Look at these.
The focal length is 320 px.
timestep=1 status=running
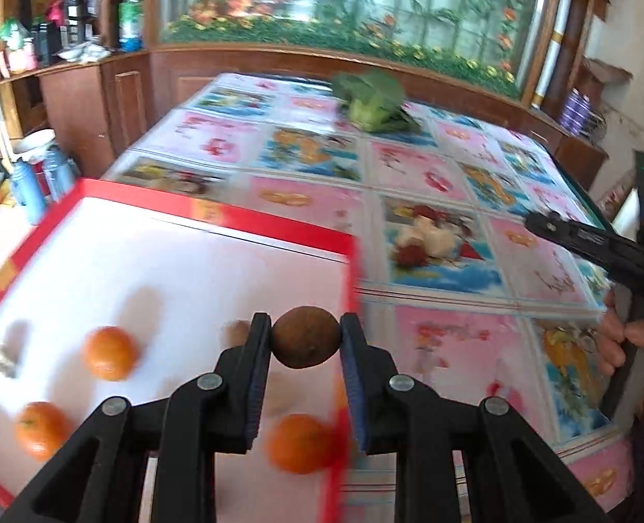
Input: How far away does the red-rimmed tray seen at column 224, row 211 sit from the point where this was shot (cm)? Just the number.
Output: 23.6
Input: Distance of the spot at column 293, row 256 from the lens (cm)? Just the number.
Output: 24.9
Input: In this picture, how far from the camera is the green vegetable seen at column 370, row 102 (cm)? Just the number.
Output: 42.4
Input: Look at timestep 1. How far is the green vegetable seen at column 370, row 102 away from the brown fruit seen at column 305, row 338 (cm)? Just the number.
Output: 41.9
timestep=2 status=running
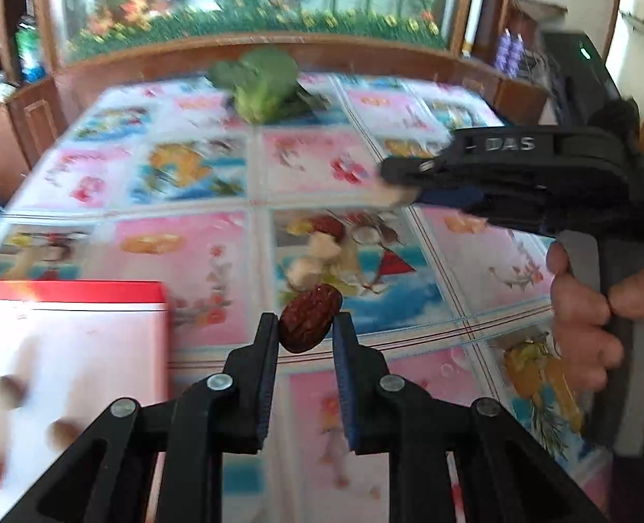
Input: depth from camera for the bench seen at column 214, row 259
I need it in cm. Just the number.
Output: 22.6
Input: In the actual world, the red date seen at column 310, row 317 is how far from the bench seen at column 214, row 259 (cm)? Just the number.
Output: 13.5
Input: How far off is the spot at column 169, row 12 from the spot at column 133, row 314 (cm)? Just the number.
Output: 120.4
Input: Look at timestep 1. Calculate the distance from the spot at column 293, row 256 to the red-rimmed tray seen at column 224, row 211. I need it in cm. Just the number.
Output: 6.5
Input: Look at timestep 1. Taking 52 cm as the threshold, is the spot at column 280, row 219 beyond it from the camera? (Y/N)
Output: N
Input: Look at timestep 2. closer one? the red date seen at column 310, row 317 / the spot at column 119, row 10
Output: red date seen at column 310, row 317
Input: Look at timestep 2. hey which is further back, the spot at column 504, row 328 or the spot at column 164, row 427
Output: spot at column 504, row 328
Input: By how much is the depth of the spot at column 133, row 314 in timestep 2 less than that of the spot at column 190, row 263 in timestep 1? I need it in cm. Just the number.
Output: 4.2
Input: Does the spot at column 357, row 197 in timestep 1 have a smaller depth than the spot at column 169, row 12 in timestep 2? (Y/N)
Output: Y
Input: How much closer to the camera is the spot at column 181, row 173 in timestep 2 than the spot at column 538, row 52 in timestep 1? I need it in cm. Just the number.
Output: 66.8
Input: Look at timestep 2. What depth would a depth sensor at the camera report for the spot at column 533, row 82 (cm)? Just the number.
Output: 113.9
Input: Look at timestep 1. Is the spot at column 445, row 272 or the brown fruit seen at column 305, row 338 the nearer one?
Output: brown fruit seen at column 305, row 338
